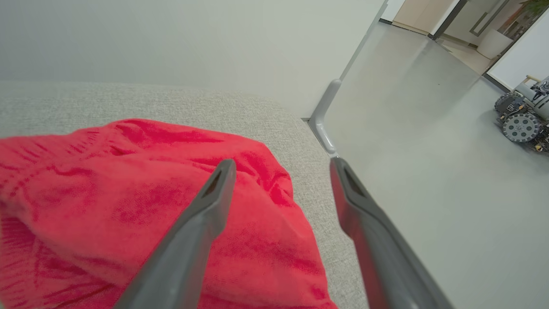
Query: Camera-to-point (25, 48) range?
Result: 15.0 inches
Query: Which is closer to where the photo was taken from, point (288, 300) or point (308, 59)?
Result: Point (288, 300)
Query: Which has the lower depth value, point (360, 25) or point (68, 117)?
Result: Point (68, 117)
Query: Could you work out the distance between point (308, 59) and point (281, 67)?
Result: 3.3 inches
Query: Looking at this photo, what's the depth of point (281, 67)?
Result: 25.7 inches
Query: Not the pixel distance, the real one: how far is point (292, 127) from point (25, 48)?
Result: 19.1 inches
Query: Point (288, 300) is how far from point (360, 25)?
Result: 28.3 inches
